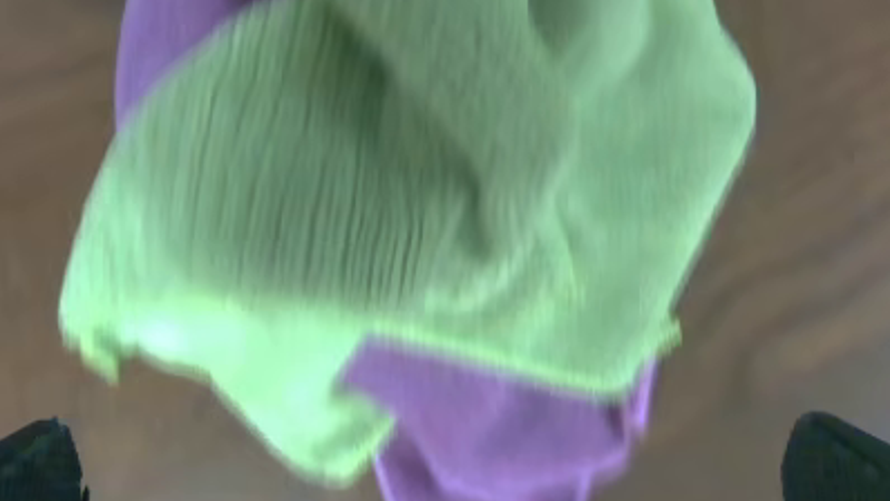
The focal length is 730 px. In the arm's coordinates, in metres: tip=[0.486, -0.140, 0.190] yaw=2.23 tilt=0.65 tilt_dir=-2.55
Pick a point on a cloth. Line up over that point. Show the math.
Cloth: pixel (421, 166)
Where the gripper would land: (395, 412)
Offset right in the picture: about 0.004 m
Offset up in the picture: about 0.062 m
Picture right, in the arm's axes = (cos(yaw), sin(yaw)) = (cos(2.23), sin(2.23)) = (-0.612, 0.790)
Picture up, in the arm's axes = (-sin(yaw), cos(yaw)) = (-0.790, -0.612)
Move = offset right * picture right + offset up * picture up = 0.004 * (-0.612, 0.790) + 0.062 * (-0.790, -0.612) = (-0.051, -0.035) m
Goal = tip + move = (0.486, -0.140) + (-0.051, -0.035) = (0.435, -0.175) m
Distance to move = sqrt((-0.051)^2 + (-0.035)^2) = 0.062 m
Already lined up (within 0.02 m)? 0.062 >= 0.02, so no
